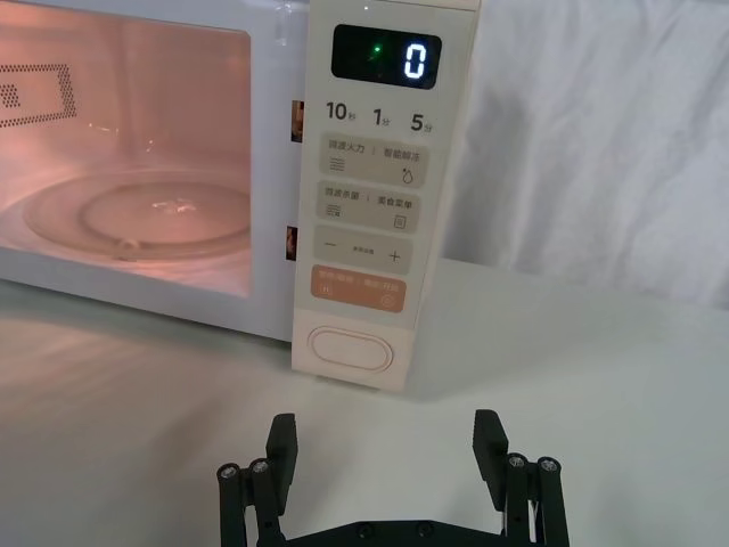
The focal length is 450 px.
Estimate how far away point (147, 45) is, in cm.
53.1
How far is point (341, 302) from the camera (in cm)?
28.5
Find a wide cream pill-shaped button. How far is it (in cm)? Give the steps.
Pixel: (352, 349)
Opposite edges: (307, 340), (392, 357)
Span in the image = √((392 - 307)² + (357 - 340)²) = 87 px
Actual span ≈ 5.8 cm
Distance from the camera = focal length · actual span / span in the image = 450 · 5.8 / 87 = 30.0 cm
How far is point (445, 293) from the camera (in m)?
0.467
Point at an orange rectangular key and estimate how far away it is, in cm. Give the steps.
Pixel: (361, 290)
Opposite edges: (311, 279), (405, 297)
Span in the image = √((405 - 311)² + (297 - 279)²) = 96 px
Actual span ≈ 6.0 cm
Distance from the camera = focal length · actual span / span in the image = 450 · 6.0 / 96 = 28.1 cm
